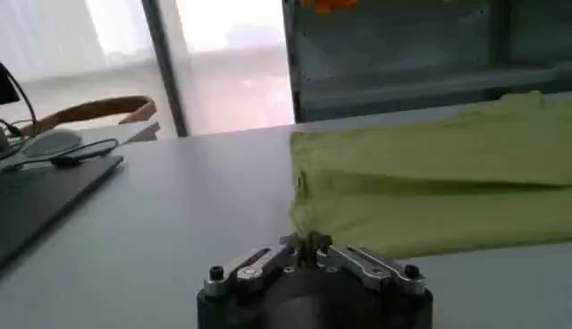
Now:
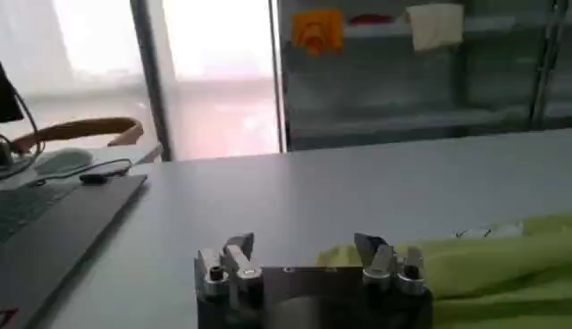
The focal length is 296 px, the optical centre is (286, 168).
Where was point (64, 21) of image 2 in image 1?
out of view
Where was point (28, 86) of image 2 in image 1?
[49, 69]
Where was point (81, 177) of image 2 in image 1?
[53, 161]
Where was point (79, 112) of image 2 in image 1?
[97, 92]
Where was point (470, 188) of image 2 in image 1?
[504, 164]
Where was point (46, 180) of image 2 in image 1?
[25, 164]
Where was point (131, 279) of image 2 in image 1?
[48, 289]
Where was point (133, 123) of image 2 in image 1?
[145, 101]
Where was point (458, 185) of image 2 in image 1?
[488, 160]
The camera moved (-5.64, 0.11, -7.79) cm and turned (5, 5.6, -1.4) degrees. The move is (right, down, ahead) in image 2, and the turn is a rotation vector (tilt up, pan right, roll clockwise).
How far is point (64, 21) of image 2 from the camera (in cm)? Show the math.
In image 1: out of view, so can't triangulate
Estimated depth ≈ 154.6 cm
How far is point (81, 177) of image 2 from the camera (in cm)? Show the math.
In image 1: (53, 161)
Lens distortion: small
Corrected for the turn = (53, 161) rotated by (-5, -5.6, 1.4) degrees = (2, 181)
Disparity in x = 2 - 81 = -79 px
Pixels from centre = 2 - 286 = -284 px
Depth = (focal length × move right - pixels from centre × move ahead) / disparity = (296 × (-5.64) - (-284) × (-7.79)) / (-79) = (-1669.44 - 2212.36) / (-79) = -3881.8 / (-79) = 49.1 cm
